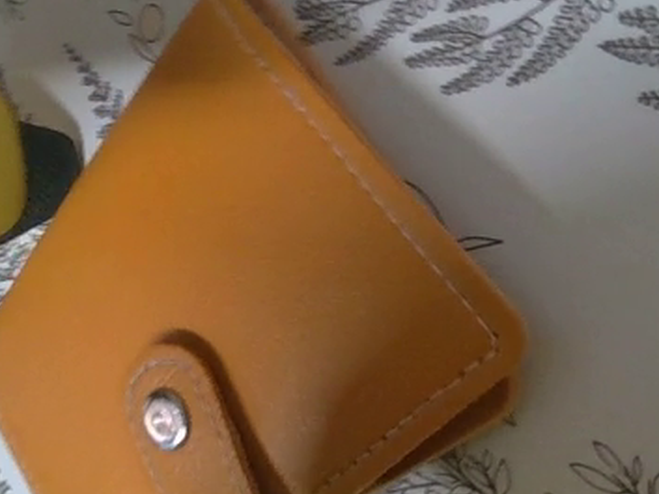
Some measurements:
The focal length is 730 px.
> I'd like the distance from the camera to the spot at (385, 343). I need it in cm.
Around 9 cm
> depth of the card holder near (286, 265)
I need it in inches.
Around 4 in
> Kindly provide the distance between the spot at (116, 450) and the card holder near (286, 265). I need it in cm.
Around 5 cm
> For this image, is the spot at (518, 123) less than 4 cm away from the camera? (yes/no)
No
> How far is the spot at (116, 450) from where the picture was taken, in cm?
Around 13 cm
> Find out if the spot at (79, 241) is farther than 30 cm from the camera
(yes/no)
No
